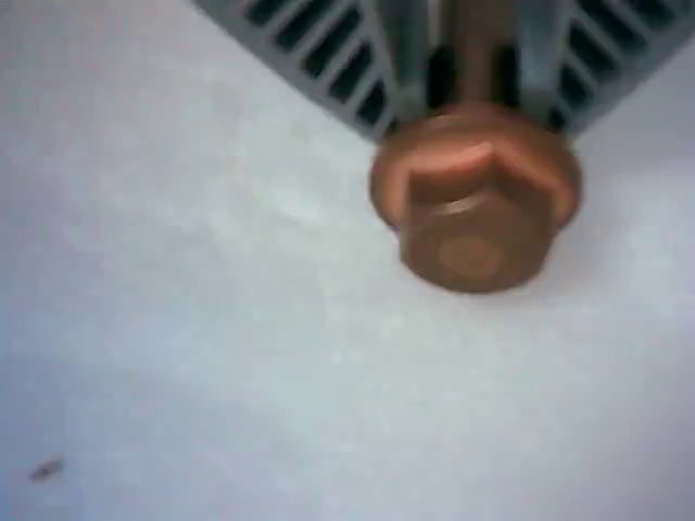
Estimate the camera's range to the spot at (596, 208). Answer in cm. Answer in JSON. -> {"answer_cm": 12.7}
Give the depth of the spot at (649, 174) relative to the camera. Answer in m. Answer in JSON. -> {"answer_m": 0.122}
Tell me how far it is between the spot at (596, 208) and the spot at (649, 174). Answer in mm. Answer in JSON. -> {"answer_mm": 14}
